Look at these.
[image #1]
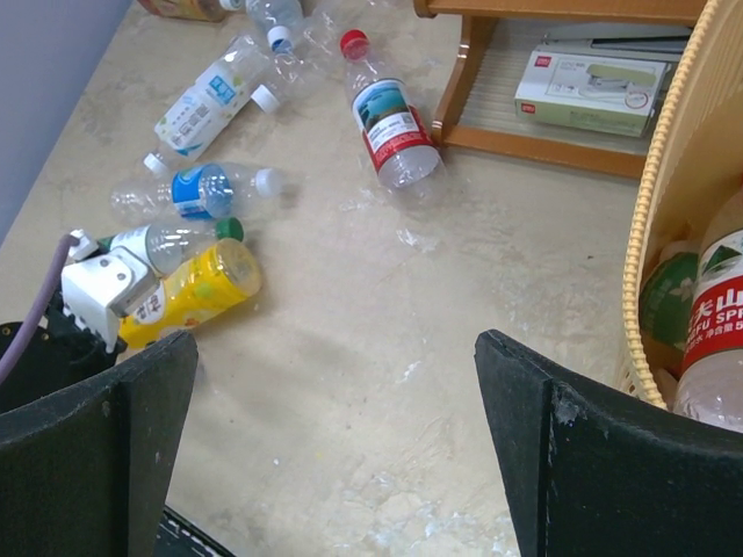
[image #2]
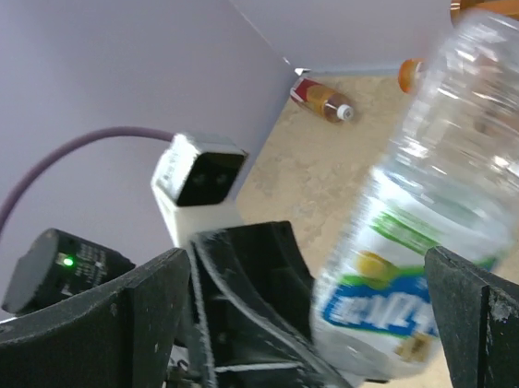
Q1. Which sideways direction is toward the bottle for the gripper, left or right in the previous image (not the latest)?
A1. left

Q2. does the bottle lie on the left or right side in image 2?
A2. right

